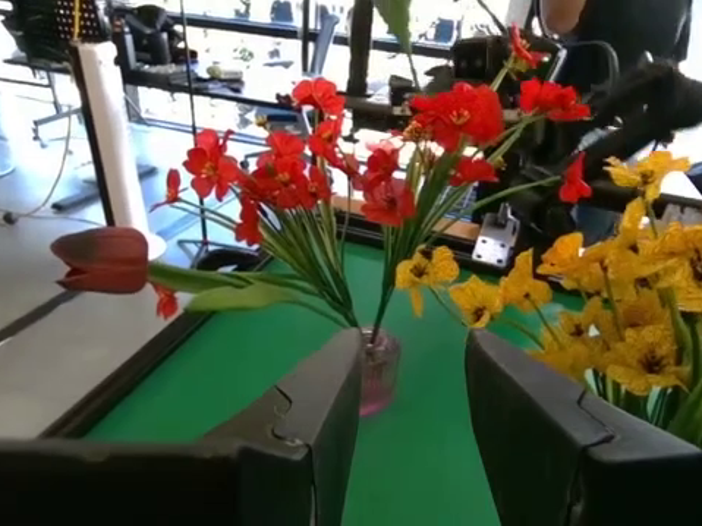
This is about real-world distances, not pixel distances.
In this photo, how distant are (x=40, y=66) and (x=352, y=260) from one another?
85.97 inches

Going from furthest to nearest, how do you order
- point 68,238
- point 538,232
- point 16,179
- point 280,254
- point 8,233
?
point 16,179 → point 8,233 → point 538,232 → point 280,254 → point 68,238

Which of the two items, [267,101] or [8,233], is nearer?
[267,101]

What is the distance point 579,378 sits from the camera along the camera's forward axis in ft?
0.661

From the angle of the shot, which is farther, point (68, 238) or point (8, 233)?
point (8, 233)

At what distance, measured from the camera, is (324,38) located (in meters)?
3.126

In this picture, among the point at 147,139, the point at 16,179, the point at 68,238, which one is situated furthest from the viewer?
the point at 147,139

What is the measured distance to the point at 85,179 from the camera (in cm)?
292.4

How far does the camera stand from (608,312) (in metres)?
0.204

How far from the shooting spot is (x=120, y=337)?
5.788 ft

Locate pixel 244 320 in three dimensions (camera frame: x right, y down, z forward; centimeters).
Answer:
(-12.7, 6.8, 57.4)

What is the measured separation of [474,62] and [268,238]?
0.308 m

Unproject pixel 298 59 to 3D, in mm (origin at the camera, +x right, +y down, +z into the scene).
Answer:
(-363, -1414, 3319)

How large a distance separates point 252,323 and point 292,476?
1.773 ft

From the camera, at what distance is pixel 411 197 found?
30.7 cm

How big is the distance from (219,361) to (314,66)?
10.010 feet

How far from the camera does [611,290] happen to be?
0.205 meters

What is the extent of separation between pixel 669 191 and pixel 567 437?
101.4 cm

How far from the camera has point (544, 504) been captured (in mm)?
68

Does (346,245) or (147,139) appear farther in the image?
(147,139)

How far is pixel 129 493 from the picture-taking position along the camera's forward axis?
0.035 meters

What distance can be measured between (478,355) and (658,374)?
129 millimetres

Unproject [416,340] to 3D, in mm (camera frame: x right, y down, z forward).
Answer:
(79, 92, 560)
